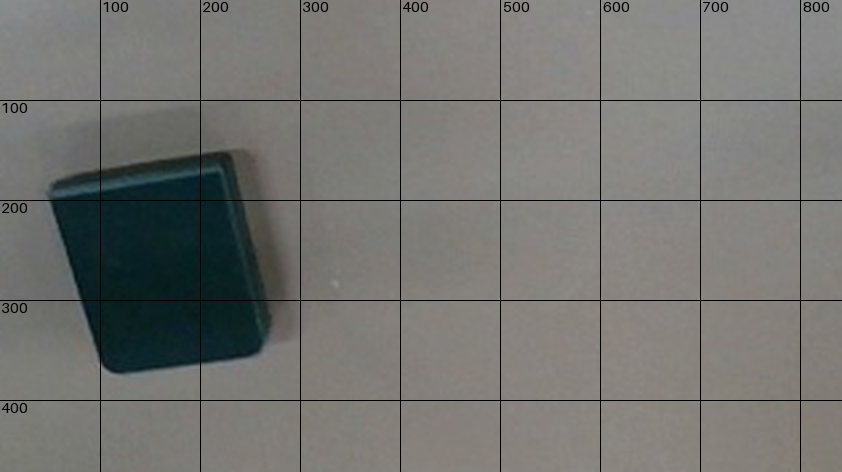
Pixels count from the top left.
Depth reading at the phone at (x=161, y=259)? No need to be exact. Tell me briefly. I'd estimate 40 cm.
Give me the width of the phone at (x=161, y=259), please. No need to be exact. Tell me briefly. Probably around 7 cm.
